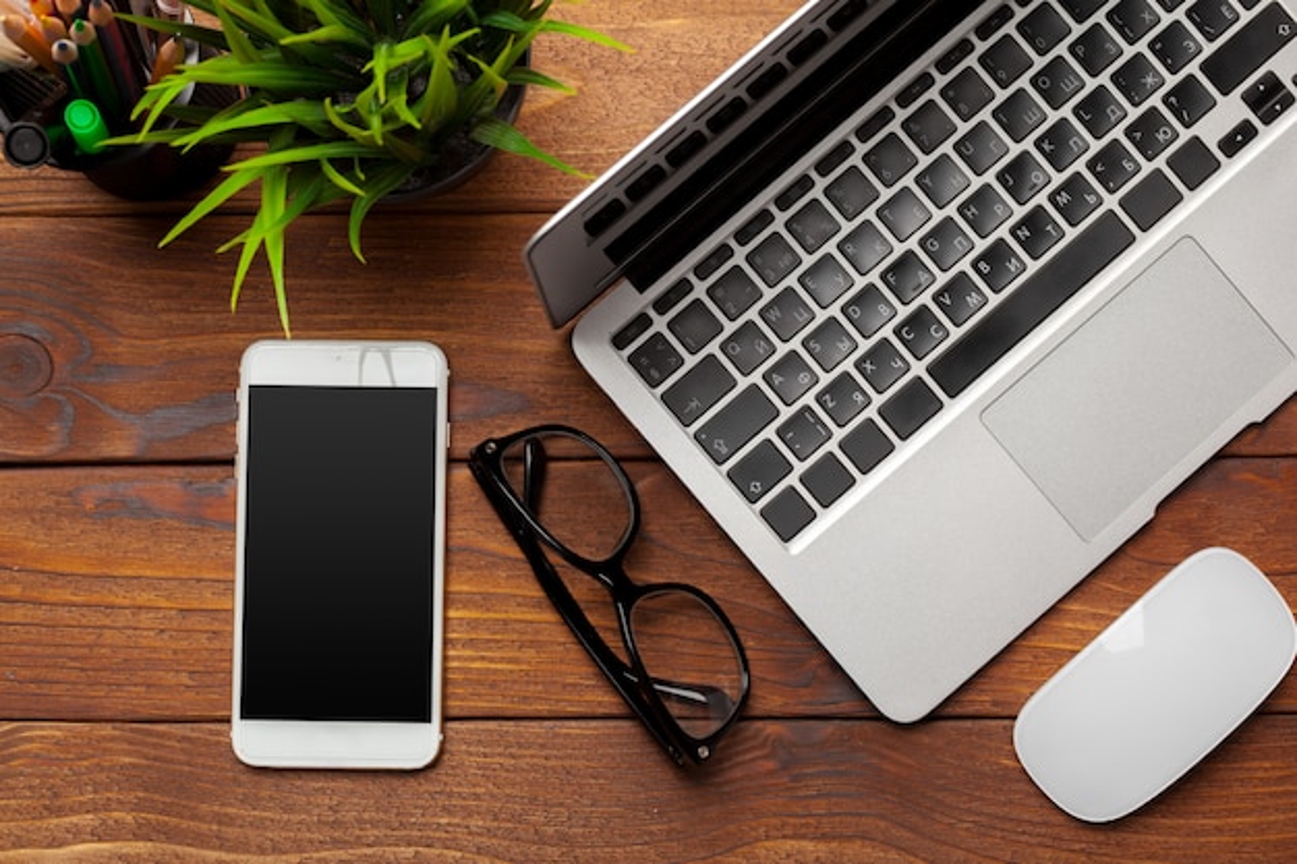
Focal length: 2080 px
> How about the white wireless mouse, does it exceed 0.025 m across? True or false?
true
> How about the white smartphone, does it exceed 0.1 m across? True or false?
false
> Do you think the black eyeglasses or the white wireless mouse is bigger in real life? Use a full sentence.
In actual size, the bigger of the white wireless mouse and the black eyeglasses is the black eyeglasses.
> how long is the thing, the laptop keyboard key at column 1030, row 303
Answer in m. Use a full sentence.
The longest side of the laptop keyboard key at column 1030, row 303 is approximately 0.089 m.
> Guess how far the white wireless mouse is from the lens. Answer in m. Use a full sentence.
Relative to the camera, the white wireless mouse sits at a depth of 0.749 m.
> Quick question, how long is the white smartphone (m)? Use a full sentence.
The maximum extent of the white smartphone is roughly 0.157 m.
